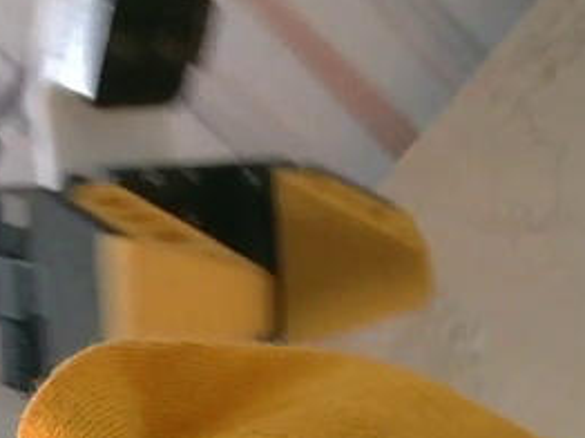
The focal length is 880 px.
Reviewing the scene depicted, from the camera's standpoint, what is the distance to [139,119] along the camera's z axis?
0.281 metres

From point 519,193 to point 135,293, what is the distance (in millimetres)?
545

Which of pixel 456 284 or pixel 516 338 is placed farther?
pixel 456 284

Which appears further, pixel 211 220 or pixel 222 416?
pixel 211 220

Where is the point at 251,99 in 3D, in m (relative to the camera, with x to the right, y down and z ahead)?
(-0.041, -0.114, 0.842)

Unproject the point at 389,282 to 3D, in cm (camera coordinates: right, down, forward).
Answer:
(2.8, 1.9, 26.9)

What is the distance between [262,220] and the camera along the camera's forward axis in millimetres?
296

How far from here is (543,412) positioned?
569 mm

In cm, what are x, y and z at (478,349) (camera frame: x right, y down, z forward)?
(12.4, 8.9, 63.4)

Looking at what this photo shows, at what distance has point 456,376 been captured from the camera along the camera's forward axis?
632mm

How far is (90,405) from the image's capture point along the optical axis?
0.280 ft

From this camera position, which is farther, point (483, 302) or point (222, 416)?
point (483, 302)

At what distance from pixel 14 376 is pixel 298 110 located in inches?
24.96

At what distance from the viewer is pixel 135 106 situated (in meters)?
0.276

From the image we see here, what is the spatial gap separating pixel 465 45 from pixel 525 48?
0.102 metres

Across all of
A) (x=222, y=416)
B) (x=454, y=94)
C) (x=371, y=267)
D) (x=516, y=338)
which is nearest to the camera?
(x=222, y=416)

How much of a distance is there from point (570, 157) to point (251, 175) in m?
0.451

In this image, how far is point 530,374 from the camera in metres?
0.592

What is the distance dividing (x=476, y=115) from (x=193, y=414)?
740 mm

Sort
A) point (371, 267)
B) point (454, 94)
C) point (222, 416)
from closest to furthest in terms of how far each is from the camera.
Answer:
point (222, 416) < point (371, 267) < point (454, 94)

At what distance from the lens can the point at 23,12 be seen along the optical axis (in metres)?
0.733

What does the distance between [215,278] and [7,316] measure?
8.5 cm

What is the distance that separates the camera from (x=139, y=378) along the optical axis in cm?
9.2
